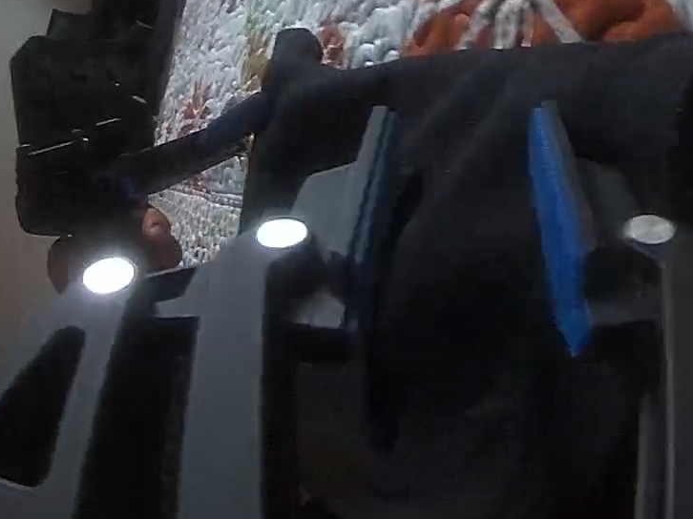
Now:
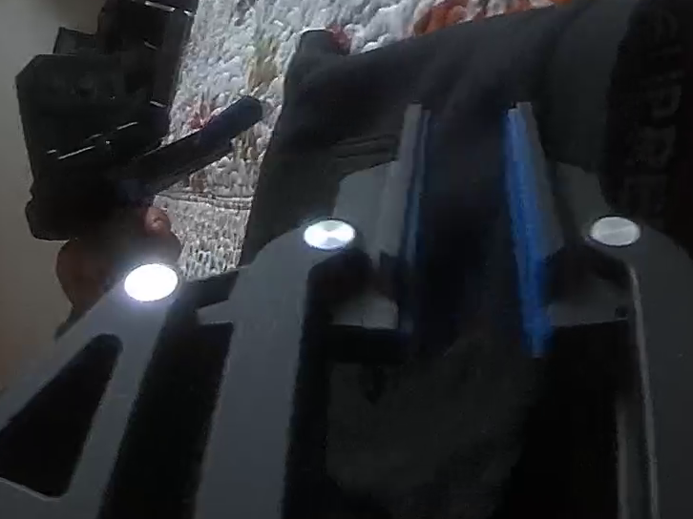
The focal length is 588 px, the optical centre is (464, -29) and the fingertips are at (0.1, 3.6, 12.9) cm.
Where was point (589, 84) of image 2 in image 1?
[644, 141]
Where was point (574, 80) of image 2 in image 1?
[626, 133]
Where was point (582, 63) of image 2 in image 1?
[636, 118]
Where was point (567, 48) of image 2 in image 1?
[617, 100]
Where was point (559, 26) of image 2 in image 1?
[607, 74]
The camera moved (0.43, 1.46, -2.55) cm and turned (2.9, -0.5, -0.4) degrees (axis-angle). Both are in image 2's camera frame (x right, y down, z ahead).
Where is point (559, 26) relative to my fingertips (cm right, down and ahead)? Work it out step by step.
In image 1: (607, 74)
Lens distortion: small
Without the rotation = (607, 74) rotated by (-2.9, 0.5, 0.4) degrees = (613, 106)
Parallax in y = 106 − 26 = 80 px
Pixels from centre = 106 − (-29) = 135 px
Depth = (focal length × move down − pixels from centre × move ahead) ÷ parallax = (588 × 1.46 − 135 × (-2.55)) ÷ 80 = (858.48 − (-344.25)) ÷ 80 = 1202.73 ÷ 80 = 15.0 cm
Right of the camera = (x − centre x) × depth ÷ focal length = (559 − 464) × 15.0 ÷ 588 = 2.4 cm
Down from the camera = (y − centre y) × depth ÷ focal length = (26 − (-29)) × 15.0 ÷ 588 = 1.4 cm
Offset = (right, down, depth) − fingertips = (2.4, 1.4, 15.0) − (0.1, 3.6, 12.9) = (2.3, -2.2, 2.1) cm
Is that point where the fingertips would close? no
